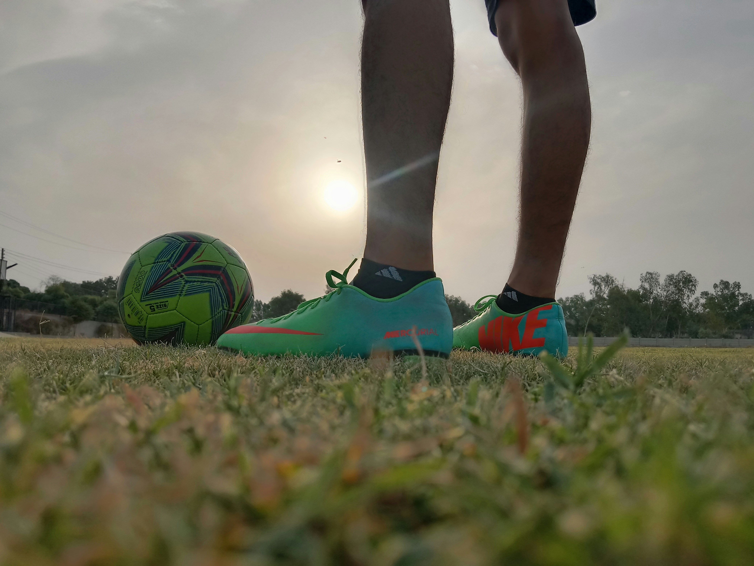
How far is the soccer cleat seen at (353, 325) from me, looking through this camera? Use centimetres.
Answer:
63.1 cm
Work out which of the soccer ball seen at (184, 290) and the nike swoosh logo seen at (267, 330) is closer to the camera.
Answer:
the nike swoosh logo
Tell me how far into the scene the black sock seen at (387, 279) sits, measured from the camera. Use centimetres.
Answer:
63.0 cm
